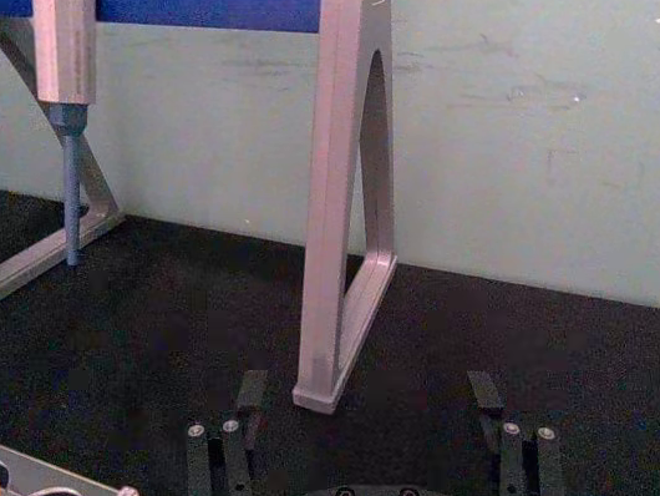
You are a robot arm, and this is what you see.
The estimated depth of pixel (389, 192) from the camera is 35 cm.
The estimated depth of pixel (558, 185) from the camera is 36 cm.
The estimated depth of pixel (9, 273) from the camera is 40 cm.
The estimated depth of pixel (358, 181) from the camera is 40 cm.
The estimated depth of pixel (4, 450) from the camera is 19 cm.
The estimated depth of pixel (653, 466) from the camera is 26 cm.
